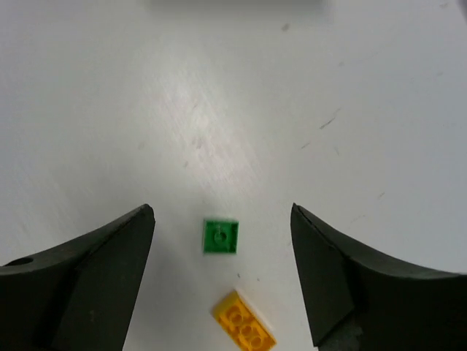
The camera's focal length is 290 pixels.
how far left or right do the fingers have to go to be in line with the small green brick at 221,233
0.006 metres left.

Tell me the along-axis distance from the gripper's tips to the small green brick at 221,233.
0.053 metres in the pointing direction.

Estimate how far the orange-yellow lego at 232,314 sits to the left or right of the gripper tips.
Looks like 0.005 metres right.

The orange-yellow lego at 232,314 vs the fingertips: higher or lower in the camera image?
The orange-yellow lego at 232,314 is lower in the camera image.

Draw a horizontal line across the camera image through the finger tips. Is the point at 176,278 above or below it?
In the camera image, the point at 176,278 is below the finger tips.

